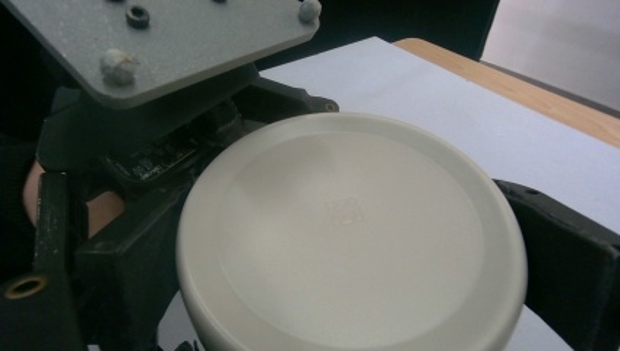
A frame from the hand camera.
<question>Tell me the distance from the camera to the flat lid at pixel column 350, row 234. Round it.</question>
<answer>The flat lid at pixel column 350, row 234 sits 7 centimetres from the camera.</answer>
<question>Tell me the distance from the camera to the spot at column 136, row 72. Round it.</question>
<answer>The spot at column 136, row 72 sits 6 centimetres from the camera.</answer>
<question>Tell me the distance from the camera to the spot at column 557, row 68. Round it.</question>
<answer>The spot at column 557, row 68 sits 169 centimetres from the camera.</answer>
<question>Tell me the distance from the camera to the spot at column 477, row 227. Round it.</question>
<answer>The spot at column 477, row 227 sits 8 centimetres from the camera.</answer>
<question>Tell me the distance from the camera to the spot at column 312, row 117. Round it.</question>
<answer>The spot at column 312, row 117 sits 10 centimetres from the camera.</answer>
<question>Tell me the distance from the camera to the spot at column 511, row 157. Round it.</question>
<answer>The spot at column 511, row 157 sits 33 centimetres from the camera.</answer>
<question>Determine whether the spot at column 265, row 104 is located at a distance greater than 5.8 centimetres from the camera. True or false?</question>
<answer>true</answer>
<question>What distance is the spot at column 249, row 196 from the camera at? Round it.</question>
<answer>The spot at column 249, row 196 sits 8 centimetres from the camera.</answer>
